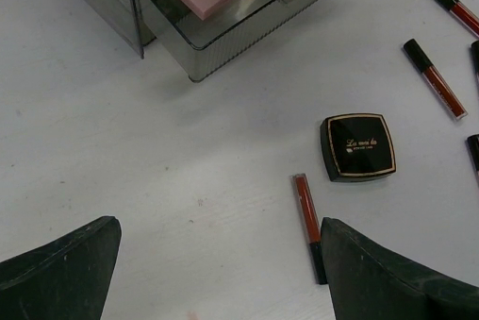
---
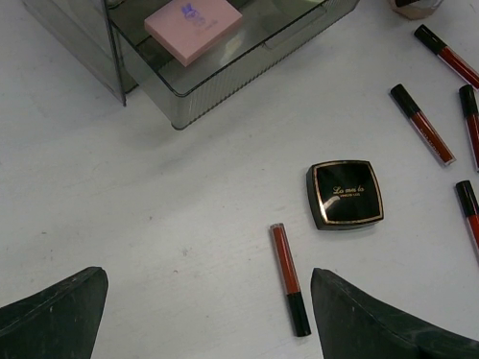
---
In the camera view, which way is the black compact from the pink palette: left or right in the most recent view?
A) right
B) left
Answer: A
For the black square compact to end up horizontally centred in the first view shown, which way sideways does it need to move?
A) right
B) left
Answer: B
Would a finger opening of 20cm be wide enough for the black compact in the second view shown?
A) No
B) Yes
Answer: B
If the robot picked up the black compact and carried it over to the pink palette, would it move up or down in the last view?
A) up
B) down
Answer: A
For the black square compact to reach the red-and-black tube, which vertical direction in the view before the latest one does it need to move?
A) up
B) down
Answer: B
